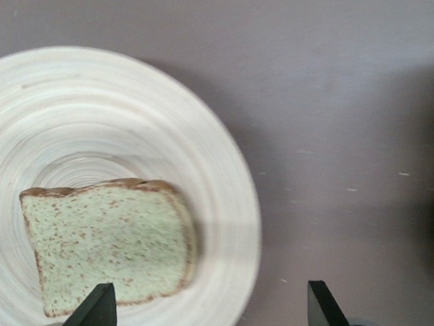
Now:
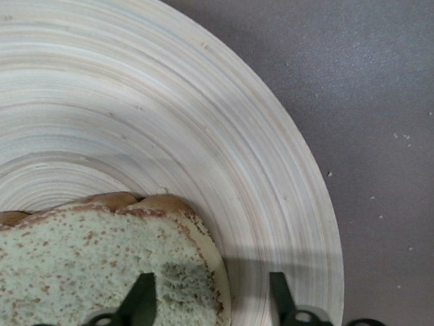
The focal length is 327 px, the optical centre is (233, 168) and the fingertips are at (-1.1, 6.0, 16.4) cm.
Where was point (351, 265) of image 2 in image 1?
[272, 230]
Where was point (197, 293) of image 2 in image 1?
[176, 238]
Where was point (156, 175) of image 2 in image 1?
[155, 168]
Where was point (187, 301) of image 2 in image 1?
[170, 243]
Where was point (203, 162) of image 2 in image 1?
[183, 161]
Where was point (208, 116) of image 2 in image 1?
[186, 135]
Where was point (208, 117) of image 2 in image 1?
[186, 135]
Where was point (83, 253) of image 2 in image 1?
[108, 213]
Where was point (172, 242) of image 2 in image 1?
[163, 207]
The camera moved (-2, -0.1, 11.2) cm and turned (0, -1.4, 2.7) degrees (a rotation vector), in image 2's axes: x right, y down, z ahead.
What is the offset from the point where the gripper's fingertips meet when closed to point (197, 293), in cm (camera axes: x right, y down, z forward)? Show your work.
Same point in image 1: (176, 238)
Lens distortion: small
Corrected for the turn = (176, 238) rotated by (0, 1.4, -2.7) degrees = (188, 240)
Disparity in y = 240 - 293 = -53 px
Pixels from centre = 240 - 168 = 72 px
Depth = (focal length · move down - pixels from centre · move ahead) / disparity = (327 · (-0.1) - 72 · 11.2) / (-53) = (-32.7 - 806.4) / (-53) = -839.1 / (-53) = 15.8 cm
Right of the camera = (x - centre x) · depth / focal length = (197 - 233) · 15.8 / 327 = -1.7 cm
Down from the camera = (y - centre y) · depth / focal length = (293 - 168) · 15.8 / 327 = 6.0 cm
From the fingertips = (right, down, depth) - fingertips = (-1.7, 6.0, 15.8) - (-1.1, 6.0, 16.4) = (-0.6, 0.0, -0.6) cm
Between the fingers? yes
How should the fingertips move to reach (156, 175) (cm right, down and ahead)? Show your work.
Same point in image 1: (155, 168)
Lens distortion: small
Corrected for the turn = (155, 168) rotated by (0, 1.4, -2.7) degrees = (163, 171)
Disparity in x = 163 - 156 = 7 px, too small to triangulate
Depth by eye ≈ 16.9 cm
Right of the camera = (x - centre x) · depth / focal length = (156 - 233) · 16.9 / 327 = -4.0 cm
Down from the camera = (y - centre y) · depth / focal length = (175 - 168) · 16.9 / 327 = 0.4 cm
From the fingertips = (right, down, depth) - fingertips = (-4.0, 0.4, 16.9) - (-1.1, 6.0, 16.4) = (-2.9, -5.6, 0.5) cm
Between the fingers? no
